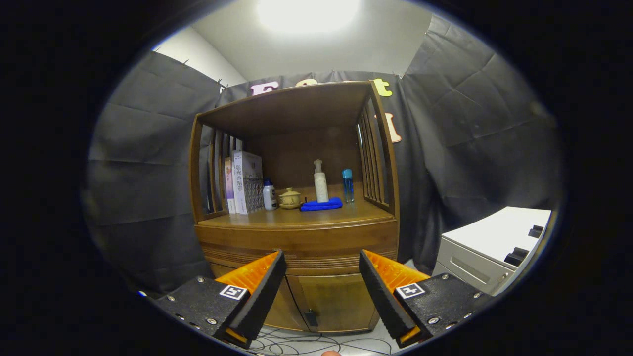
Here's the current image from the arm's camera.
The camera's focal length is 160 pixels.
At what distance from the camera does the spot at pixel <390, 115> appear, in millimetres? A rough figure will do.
1168 millimetres
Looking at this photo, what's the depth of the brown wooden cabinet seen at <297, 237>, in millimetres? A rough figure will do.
323 millimetres
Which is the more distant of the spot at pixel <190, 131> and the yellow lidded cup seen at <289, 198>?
the spot at pixel <190, 131>
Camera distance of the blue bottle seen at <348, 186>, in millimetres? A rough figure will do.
589 millimetres
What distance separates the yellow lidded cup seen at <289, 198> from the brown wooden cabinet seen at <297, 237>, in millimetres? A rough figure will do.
263 millimetres
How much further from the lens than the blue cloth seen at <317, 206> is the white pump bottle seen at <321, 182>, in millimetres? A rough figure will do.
90 millimetres
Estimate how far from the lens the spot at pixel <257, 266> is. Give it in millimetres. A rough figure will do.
110 millimetres
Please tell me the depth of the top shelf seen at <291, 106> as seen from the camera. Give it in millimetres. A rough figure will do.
436 millimetres
